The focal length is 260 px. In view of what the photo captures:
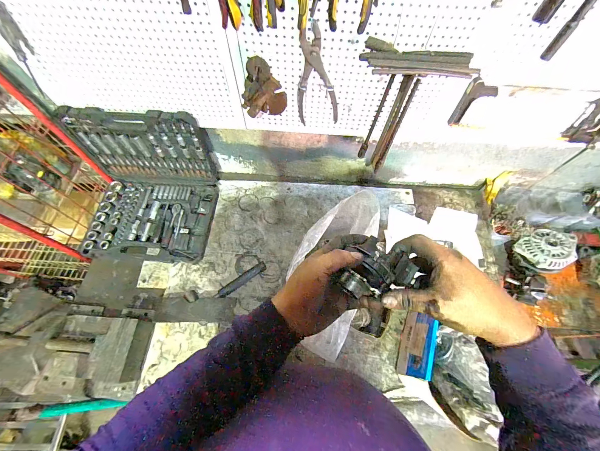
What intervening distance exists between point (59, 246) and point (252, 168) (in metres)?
0.679

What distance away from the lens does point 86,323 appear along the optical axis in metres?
0.720

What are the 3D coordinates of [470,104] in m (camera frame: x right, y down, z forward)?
(0.397, -0.282, 0.616)

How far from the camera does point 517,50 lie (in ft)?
1.719

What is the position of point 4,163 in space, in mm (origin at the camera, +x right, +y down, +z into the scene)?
(-792, -167, 709)

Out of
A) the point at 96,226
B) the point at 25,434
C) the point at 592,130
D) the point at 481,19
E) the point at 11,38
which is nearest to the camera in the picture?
the point at 481,19

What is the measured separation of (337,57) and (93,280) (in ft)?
2.990

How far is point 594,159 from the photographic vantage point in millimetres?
836

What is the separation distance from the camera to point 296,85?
0.617m

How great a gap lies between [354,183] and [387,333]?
526 mm

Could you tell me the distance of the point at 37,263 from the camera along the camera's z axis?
4.043 ft

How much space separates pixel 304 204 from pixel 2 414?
1363 mm

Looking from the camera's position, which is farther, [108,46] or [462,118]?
[462,118]

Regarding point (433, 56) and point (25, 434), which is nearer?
point (433, 56)

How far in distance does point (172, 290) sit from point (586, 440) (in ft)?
2.816

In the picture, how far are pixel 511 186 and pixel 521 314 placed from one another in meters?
0.915

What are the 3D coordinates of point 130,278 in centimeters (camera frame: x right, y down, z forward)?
(-52.0, 16.3, 81.0)

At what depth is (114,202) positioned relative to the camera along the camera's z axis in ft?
2.904

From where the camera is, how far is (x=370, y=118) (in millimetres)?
691

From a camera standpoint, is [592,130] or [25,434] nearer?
[592,130]

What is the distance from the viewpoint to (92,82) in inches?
25.82

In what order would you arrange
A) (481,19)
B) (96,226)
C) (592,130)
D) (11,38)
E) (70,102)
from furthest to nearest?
(96,226)
(70,102)
(592,130)
(11,38)
(481,19)

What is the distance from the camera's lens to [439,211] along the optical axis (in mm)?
723
